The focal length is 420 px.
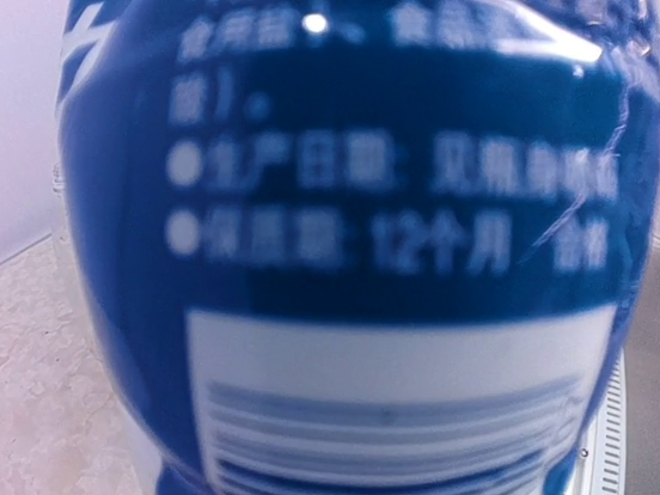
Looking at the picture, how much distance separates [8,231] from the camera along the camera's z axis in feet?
1.77

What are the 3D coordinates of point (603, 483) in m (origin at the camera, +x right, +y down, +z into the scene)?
(0.257, 0.225, 0.297)

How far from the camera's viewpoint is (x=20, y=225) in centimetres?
55.7

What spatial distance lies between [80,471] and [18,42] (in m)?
0.57

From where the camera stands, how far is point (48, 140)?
0.56 metres

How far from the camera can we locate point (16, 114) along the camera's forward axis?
49.1cm

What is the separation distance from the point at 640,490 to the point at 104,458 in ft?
1.64

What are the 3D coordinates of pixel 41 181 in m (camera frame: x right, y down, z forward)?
(-0.471, -0.105, 0.572)

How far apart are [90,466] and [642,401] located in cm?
57.9

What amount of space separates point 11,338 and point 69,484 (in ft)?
0.73

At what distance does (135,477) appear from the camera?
0.29 metres

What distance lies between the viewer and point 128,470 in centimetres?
30.0

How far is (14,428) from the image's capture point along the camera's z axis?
305mm

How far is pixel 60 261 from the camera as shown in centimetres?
53.1

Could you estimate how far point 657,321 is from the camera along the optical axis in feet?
1.63

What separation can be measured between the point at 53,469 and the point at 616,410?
567 millimetres

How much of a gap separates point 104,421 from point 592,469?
1.528 feet

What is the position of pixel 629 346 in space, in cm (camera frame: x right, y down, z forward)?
(39.7, 13.3, 45.3)
